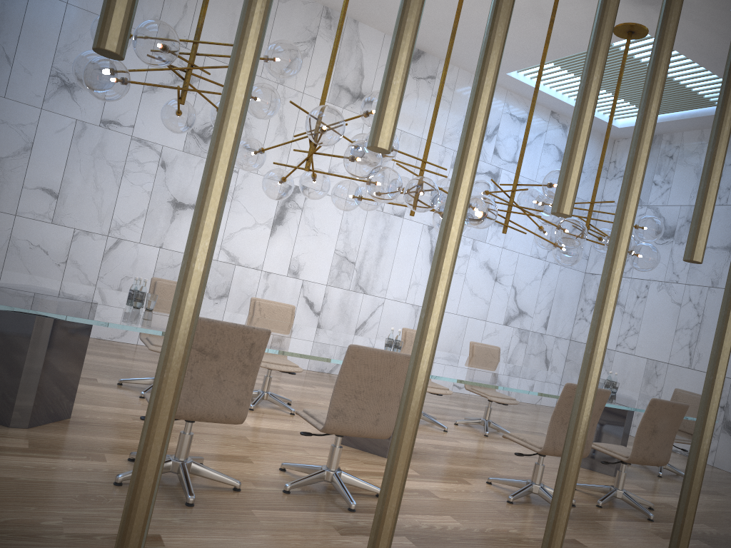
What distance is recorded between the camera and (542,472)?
502cm

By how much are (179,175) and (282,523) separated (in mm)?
5597

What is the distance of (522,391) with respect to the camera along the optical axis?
4952 mm

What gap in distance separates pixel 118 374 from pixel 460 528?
12.1 feet

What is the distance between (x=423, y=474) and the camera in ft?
16.4

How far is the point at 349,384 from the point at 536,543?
62.4 inches

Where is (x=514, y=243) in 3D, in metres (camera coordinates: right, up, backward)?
(2.51, 0.51, -10.67)

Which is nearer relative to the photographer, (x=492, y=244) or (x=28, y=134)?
(x=28, y=134)

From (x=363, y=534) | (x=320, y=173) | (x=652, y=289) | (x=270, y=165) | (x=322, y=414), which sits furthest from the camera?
(x=652, y=289)

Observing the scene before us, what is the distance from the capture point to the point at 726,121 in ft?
2.66

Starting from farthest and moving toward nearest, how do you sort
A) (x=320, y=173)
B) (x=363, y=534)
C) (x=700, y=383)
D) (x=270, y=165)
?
(x=700, y=383), (x=270, y=165), (x=320, y=173), (x=363, y=534)

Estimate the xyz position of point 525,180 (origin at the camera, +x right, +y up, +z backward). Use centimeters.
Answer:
(268, 157, -1065)

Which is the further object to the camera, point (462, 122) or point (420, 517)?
point (462, 122)

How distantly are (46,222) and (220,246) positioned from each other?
206 cm

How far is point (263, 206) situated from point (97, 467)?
17.5ft

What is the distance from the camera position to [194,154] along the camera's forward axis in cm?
807

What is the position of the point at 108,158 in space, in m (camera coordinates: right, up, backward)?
(-3.08, 1.39, -7.59)

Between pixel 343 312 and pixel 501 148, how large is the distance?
3.81 meters

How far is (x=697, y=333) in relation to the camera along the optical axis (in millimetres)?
9428

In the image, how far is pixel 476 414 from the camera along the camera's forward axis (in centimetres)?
857

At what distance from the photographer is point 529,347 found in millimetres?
11034

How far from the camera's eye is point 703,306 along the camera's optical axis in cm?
942
